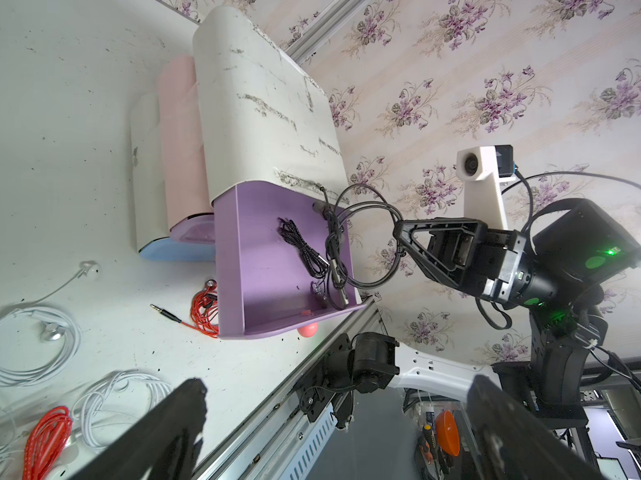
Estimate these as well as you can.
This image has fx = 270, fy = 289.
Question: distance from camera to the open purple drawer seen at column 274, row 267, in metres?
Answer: Its depth is about 0.327 metres.

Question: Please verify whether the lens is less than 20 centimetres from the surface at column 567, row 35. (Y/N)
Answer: N

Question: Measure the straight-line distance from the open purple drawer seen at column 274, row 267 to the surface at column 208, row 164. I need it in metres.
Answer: Looks like 0.127 metres.

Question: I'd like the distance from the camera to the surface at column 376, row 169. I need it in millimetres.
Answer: Depth: 792 millimetres.

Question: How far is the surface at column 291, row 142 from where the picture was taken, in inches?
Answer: 11.6 inches from the camera.

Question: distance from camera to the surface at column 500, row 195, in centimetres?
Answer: Approximately 25.5 centimetres.

